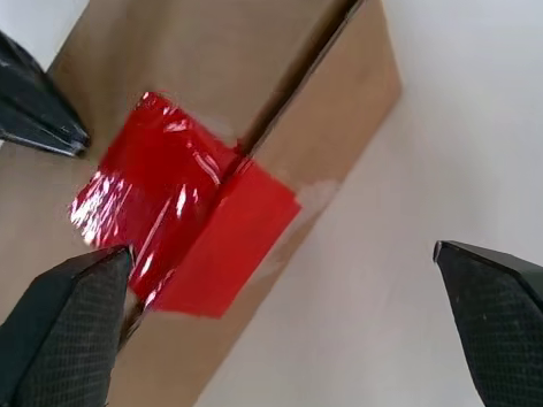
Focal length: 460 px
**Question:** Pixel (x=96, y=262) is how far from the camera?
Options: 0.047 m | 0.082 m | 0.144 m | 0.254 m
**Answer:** 0.082 m

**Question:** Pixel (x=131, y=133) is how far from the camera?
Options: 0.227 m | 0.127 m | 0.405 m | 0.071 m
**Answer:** 0.127 m

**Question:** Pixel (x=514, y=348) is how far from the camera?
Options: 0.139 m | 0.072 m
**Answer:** 0.072 m

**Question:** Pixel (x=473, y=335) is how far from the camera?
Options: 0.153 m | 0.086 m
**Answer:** 0.086 m

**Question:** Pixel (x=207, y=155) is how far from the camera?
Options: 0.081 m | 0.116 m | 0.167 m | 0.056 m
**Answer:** 0.116 m

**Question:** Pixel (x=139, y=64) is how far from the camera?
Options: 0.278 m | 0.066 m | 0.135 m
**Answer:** 0.135 m

